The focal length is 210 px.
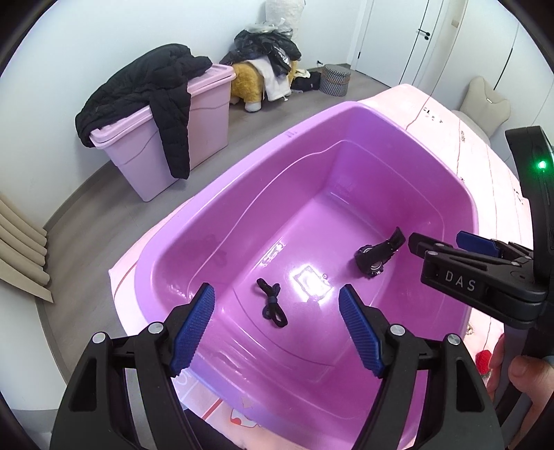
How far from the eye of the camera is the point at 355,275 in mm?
332

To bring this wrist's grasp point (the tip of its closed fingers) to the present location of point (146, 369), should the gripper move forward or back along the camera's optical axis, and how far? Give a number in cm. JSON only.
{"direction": "back", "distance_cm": 8.1}

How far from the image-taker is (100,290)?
0.701 metres

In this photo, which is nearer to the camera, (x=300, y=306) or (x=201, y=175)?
(x=300, y=306)

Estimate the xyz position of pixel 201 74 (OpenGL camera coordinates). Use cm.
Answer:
(-34.5, 71.4, -72.6)

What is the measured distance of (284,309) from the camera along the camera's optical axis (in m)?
0.294

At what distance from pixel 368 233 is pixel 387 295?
4.82 inches

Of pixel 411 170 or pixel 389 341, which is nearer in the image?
pixel 389 341

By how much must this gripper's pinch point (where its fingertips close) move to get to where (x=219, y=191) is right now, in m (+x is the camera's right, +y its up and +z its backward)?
(-0.042, 0.063, -0.018)

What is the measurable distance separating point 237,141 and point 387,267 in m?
1.108

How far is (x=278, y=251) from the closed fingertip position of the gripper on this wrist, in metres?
0.201

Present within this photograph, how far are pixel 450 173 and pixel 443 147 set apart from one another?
59.0 centimetres

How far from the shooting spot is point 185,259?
0.152m

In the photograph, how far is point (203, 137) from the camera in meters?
0.937

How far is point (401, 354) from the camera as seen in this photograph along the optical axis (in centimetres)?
5.7

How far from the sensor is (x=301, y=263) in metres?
0.329

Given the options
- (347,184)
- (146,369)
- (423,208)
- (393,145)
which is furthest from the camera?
(347,184)

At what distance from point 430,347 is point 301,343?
0.243 meters

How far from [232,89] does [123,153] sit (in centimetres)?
91.3

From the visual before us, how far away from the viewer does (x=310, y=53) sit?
63.83 inches

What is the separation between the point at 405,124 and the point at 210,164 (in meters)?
0.950

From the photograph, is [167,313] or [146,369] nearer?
[146,369]

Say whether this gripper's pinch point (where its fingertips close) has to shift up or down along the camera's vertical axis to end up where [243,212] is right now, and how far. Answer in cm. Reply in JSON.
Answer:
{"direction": "up", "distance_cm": 5.3}

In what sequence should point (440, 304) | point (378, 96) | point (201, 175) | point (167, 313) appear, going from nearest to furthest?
point (167, 313) < point (440, 304) < point (378, 96) < point (201, 175)

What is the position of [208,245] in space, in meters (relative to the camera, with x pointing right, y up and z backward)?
(-0.059, -0.012, -0.175)

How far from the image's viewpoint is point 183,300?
0.157m

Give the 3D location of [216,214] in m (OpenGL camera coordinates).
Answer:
(-0.047, 0.013, -0.158)
